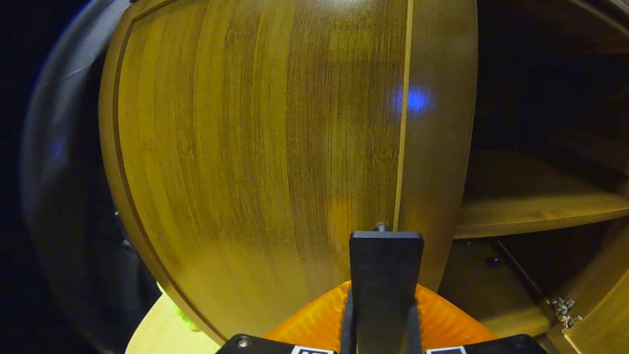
Input: How far back from the lens is the shelf at pixel (x=536, y=203) (centimeters)? Leave out the unit.
Output: 13.4
Input: Tell me how far into the scene pixel (x=566, y=192) sits, measured from the camera. (Unit: centimeters) Leave out the unit.
Output: 14.0
Input: Does the camera see pixel (x=373, y=199) from a shorter distance than pixel (x=298, y=332)?
Output: No.
Input: What is the direct line distance between the shelf at pixel (x=536, y=203) and pixel (x=274, y=5) (centimeters)? Leave out the unit.
Output: 23.5
Input: How do pixel (x=274, y=5) and pixel (x=291, y=298) compare, which is closer to the camera?
Output: pixel (x=274, y=5)
